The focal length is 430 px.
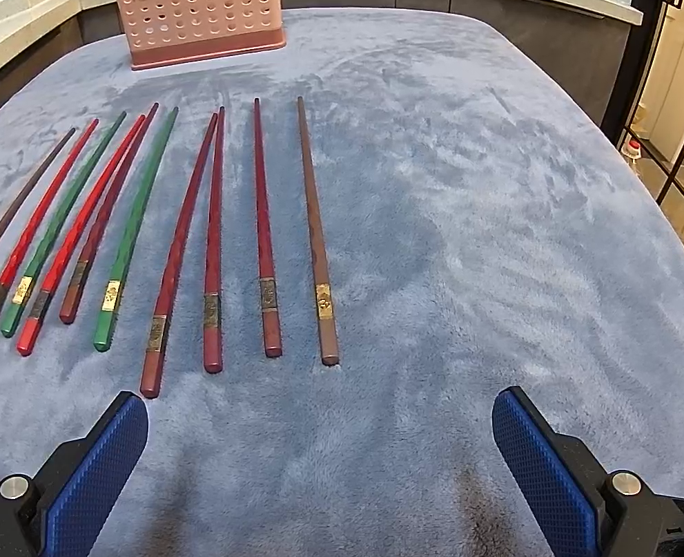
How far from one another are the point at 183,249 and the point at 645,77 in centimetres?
126.8

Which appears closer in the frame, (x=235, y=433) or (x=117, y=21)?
(x=235, y=433)

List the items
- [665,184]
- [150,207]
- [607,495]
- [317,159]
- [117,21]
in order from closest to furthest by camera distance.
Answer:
1. [607,495]
2. [150,207]
3. [317,159]
4. [117,21]
5. [665,184]

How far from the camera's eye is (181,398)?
0.163m

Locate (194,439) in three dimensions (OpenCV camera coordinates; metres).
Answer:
(-0.057, 0.063, 0.152)

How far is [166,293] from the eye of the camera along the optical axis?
0.194 metres

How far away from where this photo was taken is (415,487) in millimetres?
141

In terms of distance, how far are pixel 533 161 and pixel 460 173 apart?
6.4 centimetres

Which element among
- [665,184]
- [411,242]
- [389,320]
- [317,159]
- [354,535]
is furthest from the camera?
[665,184]

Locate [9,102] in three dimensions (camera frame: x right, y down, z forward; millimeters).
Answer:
(-440, -236, 406)

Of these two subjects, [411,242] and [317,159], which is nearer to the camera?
[411,242]

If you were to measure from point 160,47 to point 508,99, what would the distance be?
0.372 meters

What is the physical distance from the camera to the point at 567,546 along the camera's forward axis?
2.61 inches

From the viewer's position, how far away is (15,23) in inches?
20.64

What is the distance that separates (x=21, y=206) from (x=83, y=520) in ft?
0.933

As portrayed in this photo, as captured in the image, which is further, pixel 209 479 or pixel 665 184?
pixel 665 184

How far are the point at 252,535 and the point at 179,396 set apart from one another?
66 mm

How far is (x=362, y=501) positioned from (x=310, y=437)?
1.25 inches

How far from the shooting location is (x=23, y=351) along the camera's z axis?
0.557ft

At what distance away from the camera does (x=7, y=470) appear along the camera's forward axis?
0.436 feet

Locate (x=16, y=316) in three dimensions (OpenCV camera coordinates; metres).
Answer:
(-0.177, 0.021, 0.184)

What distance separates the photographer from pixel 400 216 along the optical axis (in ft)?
0.766

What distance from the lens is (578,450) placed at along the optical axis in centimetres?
8.1
